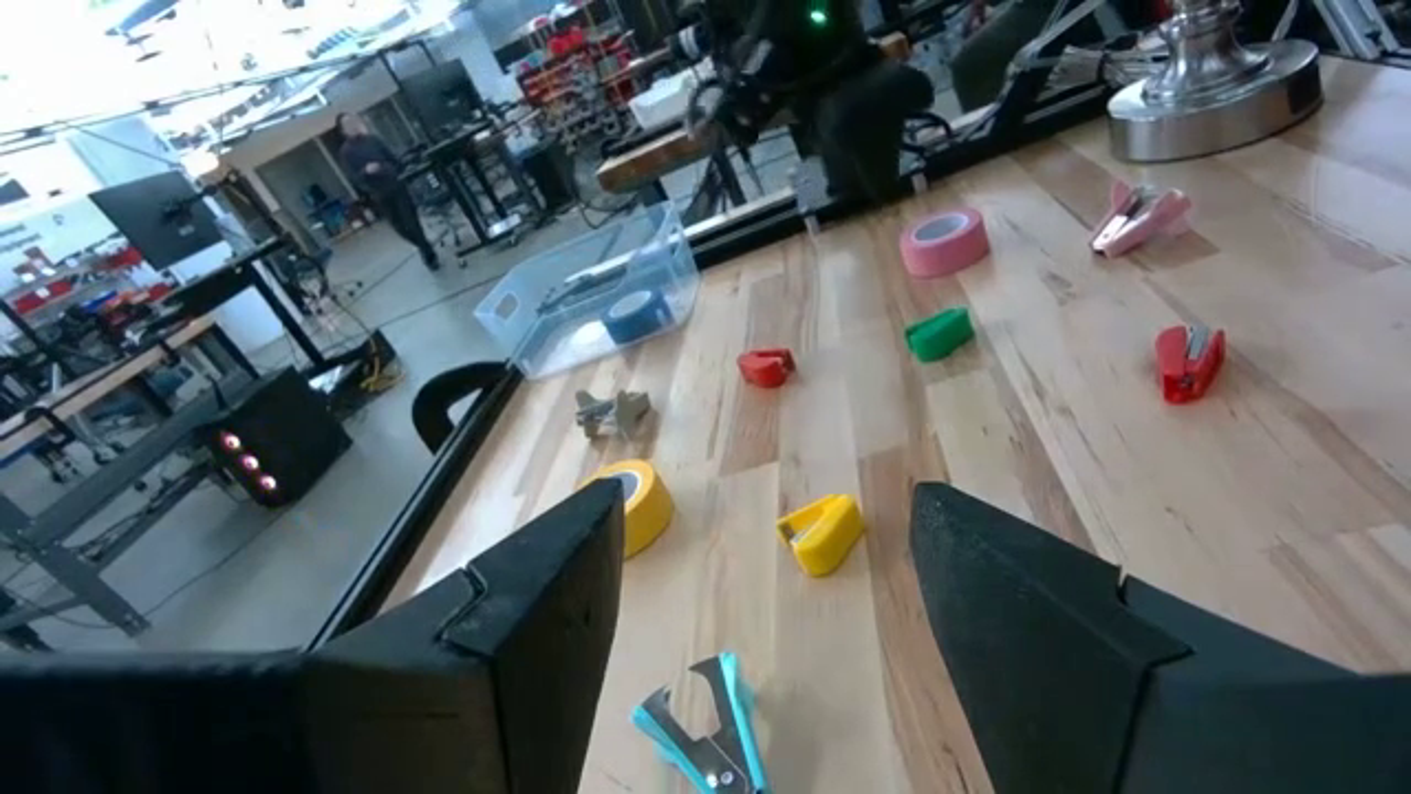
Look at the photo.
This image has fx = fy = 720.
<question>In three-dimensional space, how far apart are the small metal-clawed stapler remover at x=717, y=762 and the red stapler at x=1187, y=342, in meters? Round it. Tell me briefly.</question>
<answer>They're about 0.28 m apart.</answer>
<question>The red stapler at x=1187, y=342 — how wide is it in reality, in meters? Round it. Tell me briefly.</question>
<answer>Probably around 0.03 m.</answer>
